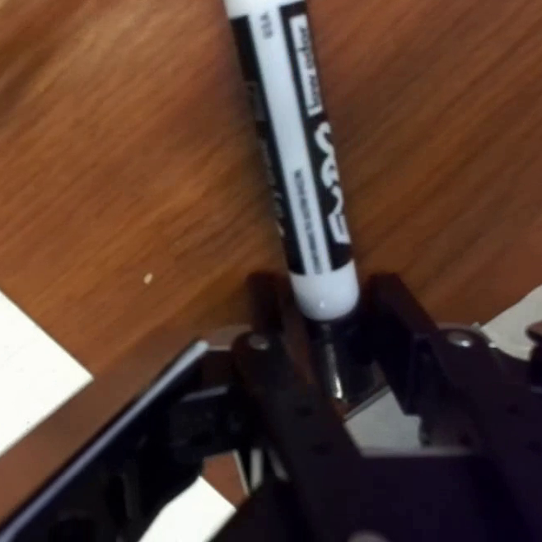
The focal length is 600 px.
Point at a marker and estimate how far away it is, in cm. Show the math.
Location: (306, 160)
Edges: (258, 137), (330, 124)
Apparent size = √((330 − 258)² + (137 − 124)²) = 73 px
True size ≈ 1.7 cm
Depth = focal length × true size ÷ apparent size = 600 × 1.7 ÷ 73 = 14.0 cm
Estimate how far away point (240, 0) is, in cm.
12.9
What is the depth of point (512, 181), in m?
0.16
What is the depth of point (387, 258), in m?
0.17
